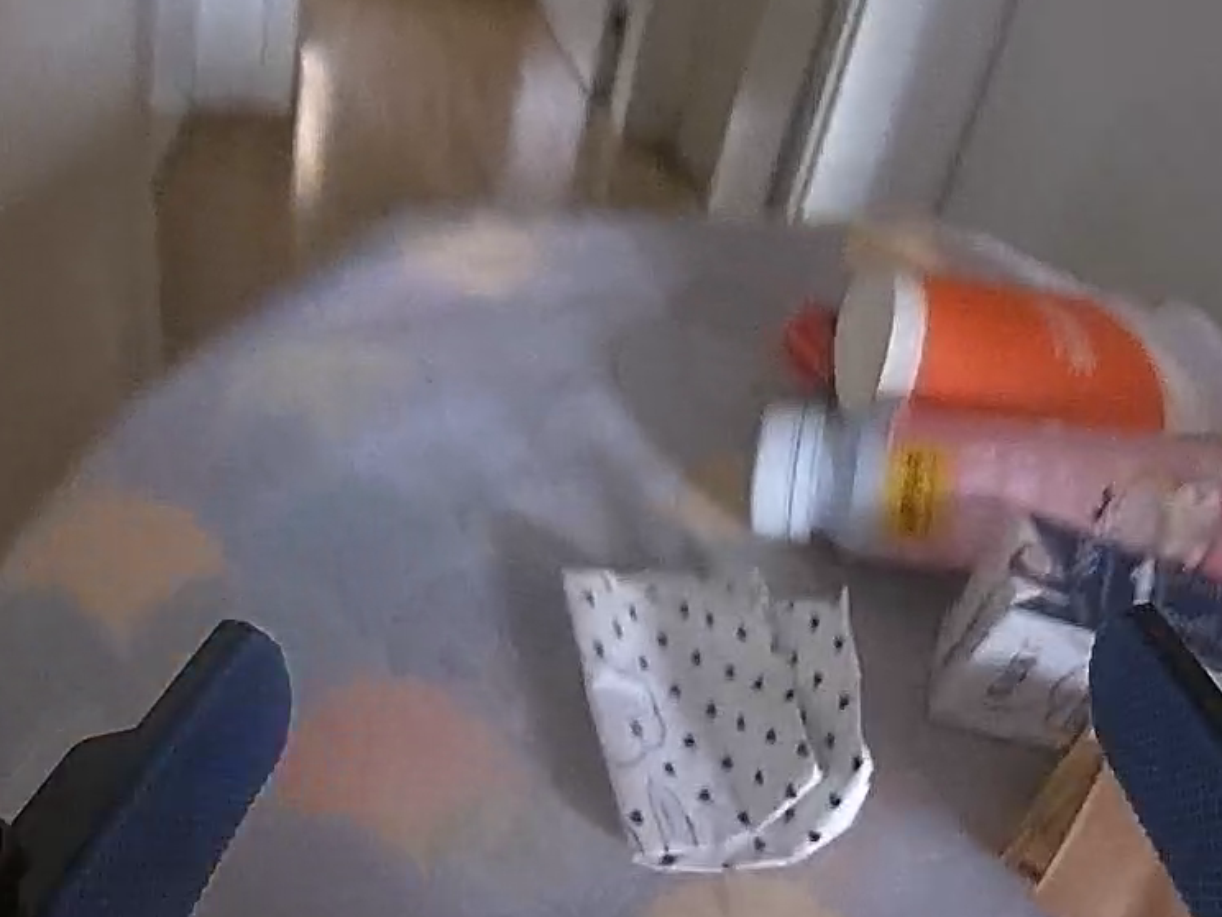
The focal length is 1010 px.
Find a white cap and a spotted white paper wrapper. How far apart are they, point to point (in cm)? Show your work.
White cap: pixel (790, 479), depth ≈ 28.6 cm
Spotted white paper wrapper: pixel (716, 686), depth ≈ 23.9 cm
Gap across the image ≈ 5.1 cm
Depth gap = 28.6 − 23.9 = 4.7 cm
Straight-line distance = √(gap across the image² + depth gap²) = √(5.1² + 4.7²) = 6.9 cm
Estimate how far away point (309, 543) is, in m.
0.26
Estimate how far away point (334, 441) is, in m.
0.29
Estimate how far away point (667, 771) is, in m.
0.22
